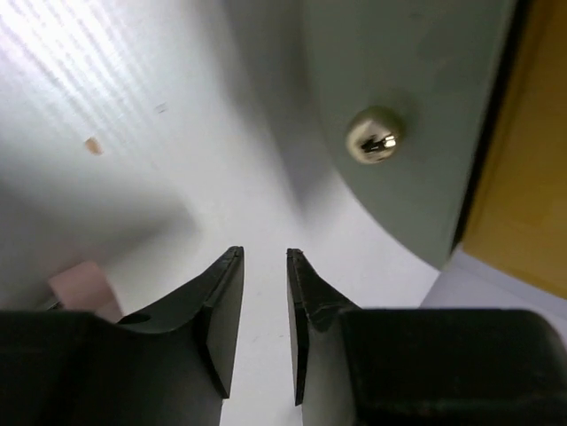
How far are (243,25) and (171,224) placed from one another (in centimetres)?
9.2

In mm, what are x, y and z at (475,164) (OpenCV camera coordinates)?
(86, -22, 149)

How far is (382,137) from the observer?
0.14 metres

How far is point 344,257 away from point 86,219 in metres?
0.26

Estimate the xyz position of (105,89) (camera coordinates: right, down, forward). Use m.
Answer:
(-0.057, -0.042, 0.115)

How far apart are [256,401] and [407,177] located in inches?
10.52

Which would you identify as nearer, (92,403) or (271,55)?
(92,403)

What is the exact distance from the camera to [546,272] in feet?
0.57

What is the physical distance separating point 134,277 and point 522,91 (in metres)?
0.17

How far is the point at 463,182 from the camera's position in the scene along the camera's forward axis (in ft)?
0.46

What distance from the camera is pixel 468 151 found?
126 mm

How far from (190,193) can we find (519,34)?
13.4 centimetres

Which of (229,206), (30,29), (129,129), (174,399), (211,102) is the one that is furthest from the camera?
(229,206)

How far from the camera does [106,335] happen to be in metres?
0.04

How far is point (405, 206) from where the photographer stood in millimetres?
177

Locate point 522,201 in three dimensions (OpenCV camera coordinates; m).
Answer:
(0.105, -0.007, 0.147)

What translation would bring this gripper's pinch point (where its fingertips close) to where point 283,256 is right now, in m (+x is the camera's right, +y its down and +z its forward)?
(0.011, 0.012, 0.102)

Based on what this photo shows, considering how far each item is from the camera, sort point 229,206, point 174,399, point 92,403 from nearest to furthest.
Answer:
point 92,403 → point 174,399 → point 229,206

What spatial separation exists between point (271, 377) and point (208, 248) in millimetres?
200

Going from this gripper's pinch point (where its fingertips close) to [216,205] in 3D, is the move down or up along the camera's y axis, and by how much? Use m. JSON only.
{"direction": "up", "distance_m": 0.022}

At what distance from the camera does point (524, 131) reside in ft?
0.40

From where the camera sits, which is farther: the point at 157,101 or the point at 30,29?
the point at 157,101

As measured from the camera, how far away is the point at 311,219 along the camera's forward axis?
259 millimetres

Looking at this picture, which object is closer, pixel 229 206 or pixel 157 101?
pixel 157 101

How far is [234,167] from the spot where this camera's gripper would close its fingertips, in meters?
0.05

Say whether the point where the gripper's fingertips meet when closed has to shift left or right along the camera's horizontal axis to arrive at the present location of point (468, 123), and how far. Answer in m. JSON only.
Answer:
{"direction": "right", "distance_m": 0.070}

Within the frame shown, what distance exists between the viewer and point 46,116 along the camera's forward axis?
106 millimetres
